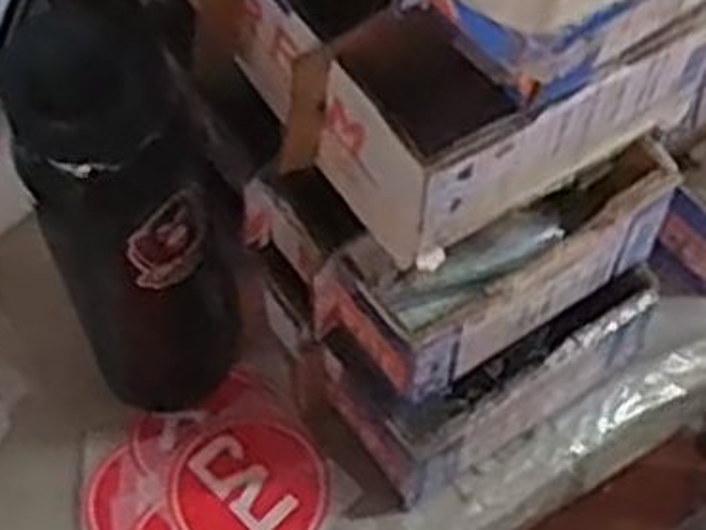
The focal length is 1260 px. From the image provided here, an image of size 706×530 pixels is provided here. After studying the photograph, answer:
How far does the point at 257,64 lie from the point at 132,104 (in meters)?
0.095

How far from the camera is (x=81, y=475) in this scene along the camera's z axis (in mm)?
672

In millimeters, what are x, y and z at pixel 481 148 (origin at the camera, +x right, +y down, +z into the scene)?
(49, -45, 492)

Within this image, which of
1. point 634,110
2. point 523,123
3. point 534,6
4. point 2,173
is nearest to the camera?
point 534,6

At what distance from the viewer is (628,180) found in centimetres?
58.9

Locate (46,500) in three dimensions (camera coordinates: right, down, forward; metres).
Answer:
(-0.165, 0.127, 0.664)

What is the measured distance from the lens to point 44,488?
66.8 cm

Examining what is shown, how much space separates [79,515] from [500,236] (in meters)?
0.266

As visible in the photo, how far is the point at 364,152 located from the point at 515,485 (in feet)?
0.770

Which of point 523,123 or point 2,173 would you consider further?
point 2,173

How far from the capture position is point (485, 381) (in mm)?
629

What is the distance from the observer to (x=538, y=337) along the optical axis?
0.625m

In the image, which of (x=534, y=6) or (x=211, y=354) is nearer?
(x=534, y=6)

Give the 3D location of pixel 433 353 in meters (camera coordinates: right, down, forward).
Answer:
(0.036, 0.040, 0.569)

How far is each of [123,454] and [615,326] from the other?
0.879 ft

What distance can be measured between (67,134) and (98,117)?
0.014 metres

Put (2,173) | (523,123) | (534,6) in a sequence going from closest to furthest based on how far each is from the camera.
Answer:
(534,6)
(523,123)
(2,173)

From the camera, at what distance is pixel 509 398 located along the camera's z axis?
0.616m

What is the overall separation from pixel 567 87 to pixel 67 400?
1.131 feet

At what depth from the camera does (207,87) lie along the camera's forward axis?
616mm

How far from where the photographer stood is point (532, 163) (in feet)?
1.723

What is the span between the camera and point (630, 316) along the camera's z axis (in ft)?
2.107

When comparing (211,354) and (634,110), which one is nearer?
(634,110)
